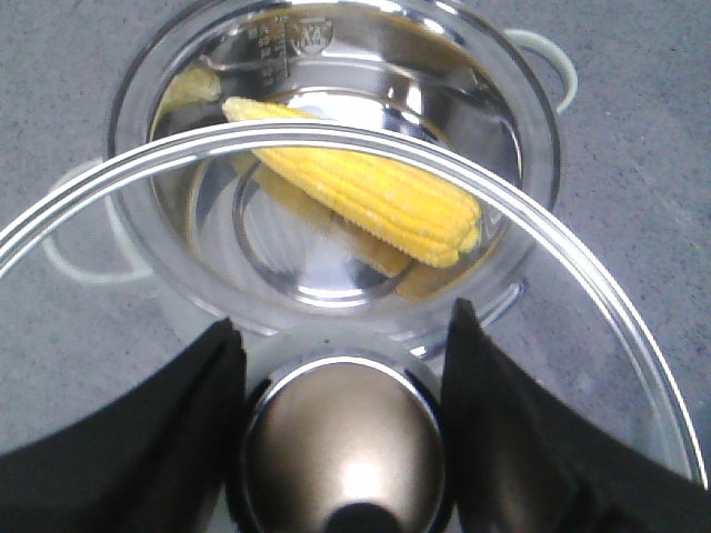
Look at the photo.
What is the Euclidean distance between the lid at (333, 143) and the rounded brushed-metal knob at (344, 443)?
I'd say 100 mm.
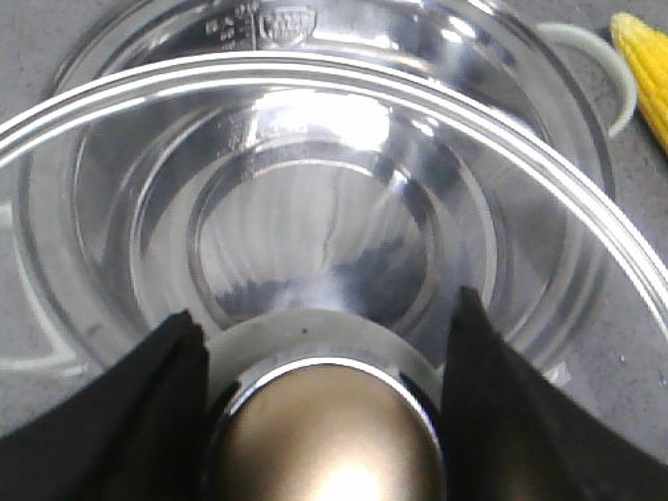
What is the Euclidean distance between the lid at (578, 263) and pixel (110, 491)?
I'd say 226 mm.
